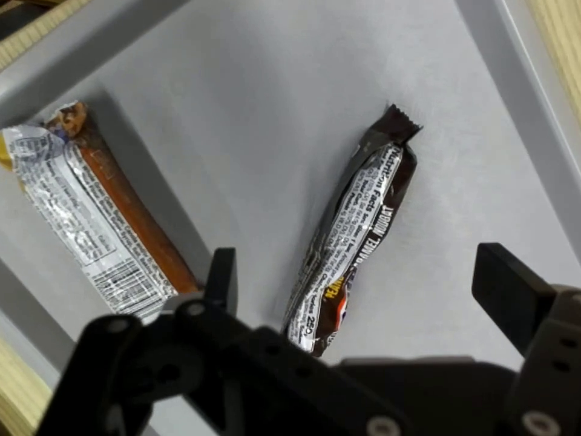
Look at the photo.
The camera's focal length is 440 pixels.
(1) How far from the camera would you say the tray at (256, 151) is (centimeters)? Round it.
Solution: 22 centimeters.
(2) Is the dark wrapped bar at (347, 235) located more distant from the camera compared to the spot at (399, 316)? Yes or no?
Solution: No.
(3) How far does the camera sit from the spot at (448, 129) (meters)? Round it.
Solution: 0.22 meters.
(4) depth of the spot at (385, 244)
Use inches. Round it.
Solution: 9 inches.
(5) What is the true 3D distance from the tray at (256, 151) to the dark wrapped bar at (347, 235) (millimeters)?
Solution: 62 millimeters.
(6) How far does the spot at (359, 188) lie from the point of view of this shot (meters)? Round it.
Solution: 0.21 meters.
